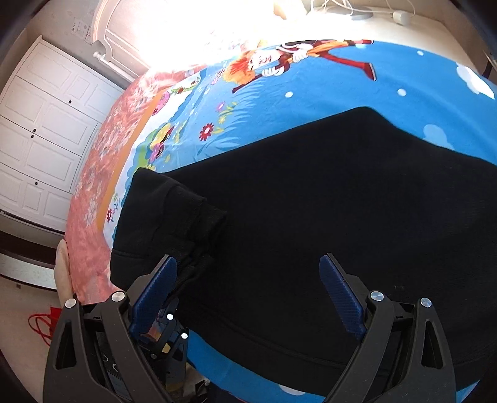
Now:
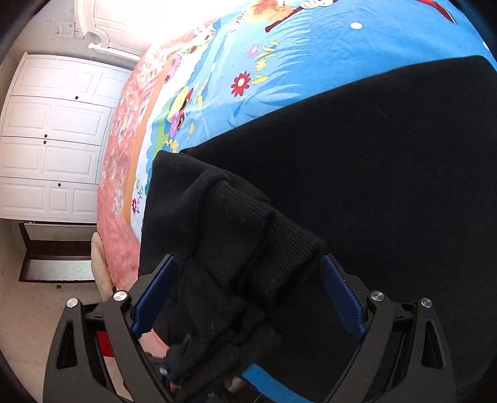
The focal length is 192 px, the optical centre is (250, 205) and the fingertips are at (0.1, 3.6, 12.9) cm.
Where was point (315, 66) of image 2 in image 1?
[252, 125]
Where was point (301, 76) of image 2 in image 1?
[242, 131]
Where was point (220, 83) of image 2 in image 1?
[193, 128]
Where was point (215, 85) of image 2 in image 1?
[190, 129]
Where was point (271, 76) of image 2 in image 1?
[225, 129]
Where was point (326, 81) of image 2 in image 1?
[256, 136]
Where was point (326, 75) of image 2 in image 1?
[257, 132]
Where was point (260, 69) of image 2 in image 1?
[220, 123]
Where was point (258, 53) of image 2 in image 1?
[222, 109]
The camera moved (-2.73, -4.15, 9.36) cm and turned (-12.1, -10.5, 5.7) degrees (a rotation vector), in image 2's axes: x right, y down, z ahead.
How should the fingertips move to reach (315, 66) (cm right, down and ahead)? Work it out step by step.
In image 1: (252, 125)
Lens distortion: too large to triangulate
Estimated depth: about 14.0 cm
Right of the camera: about 6.2 cm
Down from the camera: about -13.4 cm
Offset = (right, down, depth) - fingertips = (6.2, -13.4, 14.0) - (0.1, 3.6, 12.9) = (6.1, -17.0, 1.1) cm
Would closing now pinch that exact spot? no
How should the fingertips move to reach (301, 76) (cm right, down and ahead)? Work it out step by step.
In image 1: (242, 131)
Lens distortion: too large to triangulate
Estimated depth: about 15.1 cm
Right of the camera: about 4.9 cm
Down from the camera: about -12.6 cm
Offset = (right, down, depth) - fingertips = (4.9, -12.6, 15.1) - (0.1, 3.6, 12.9) = (4.8, -16.2, 2.2) cm
Would closing now pinch that exact spot? no
